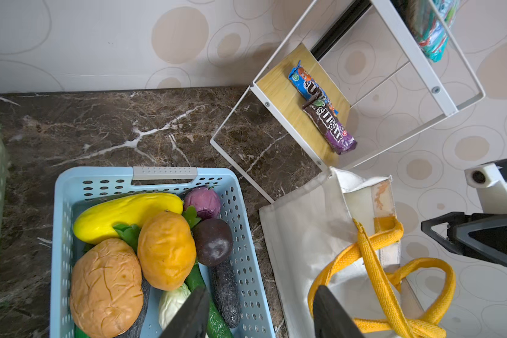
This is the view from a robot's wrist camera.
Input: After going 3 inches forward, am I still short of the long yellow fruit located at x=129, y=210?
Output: Yep.
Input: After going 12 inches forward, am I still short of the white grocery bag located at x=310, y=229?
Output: Nope.
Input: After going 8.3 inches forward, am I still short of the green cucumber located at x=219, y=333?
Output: Nope.
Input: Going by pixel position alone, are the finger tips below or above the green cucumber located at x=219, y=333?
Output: Above.
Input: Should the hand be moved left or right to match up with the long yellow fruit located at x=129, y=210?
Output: left
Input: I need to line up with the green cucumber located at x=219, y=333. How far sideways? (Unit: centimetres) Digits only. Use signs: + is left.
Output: 5.4
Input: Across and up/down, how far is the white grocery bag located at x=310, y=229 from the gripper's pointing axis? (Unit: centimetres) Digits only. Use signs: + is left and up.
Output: -8.0, -11.4
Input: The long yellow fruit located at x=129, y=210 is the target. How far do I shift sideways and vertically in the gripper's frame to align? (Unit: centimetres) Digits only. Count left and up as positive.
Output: 15.9, -5.3
